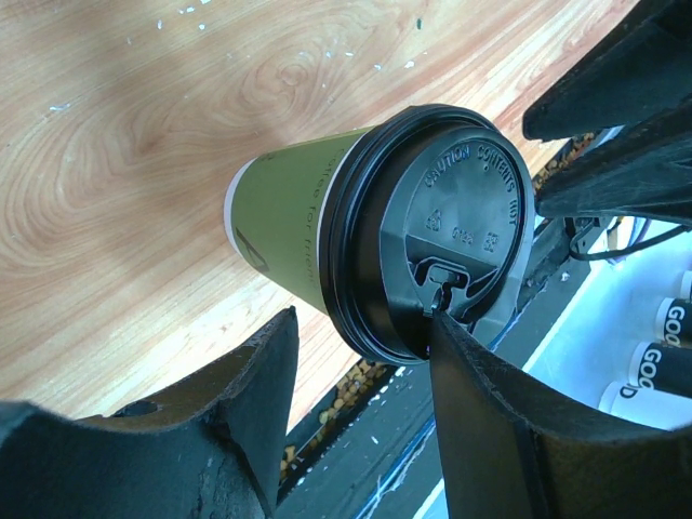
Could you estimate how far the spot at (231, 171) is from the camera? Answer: 0.226 metres
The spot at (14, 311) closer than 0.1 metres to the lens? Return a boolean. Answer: False
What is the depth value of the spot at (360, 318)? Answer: 0.139 metres
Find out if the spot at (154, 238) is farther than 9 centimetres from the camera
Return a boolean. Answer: True
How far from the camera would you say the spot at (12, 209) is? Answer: 0.177 metres
